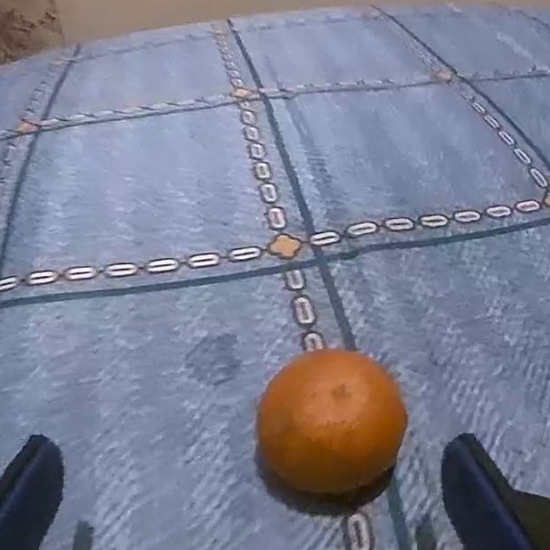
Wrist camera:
Input: Tell me how far into the scene the orange near 330,426 sits, measured from the camera. Tell me briefly.
Output: Around 12.9 centimetres.
Input: The orange near 330,426 width? Tell me briefly.
Output: Something like 3.8 centimetres.
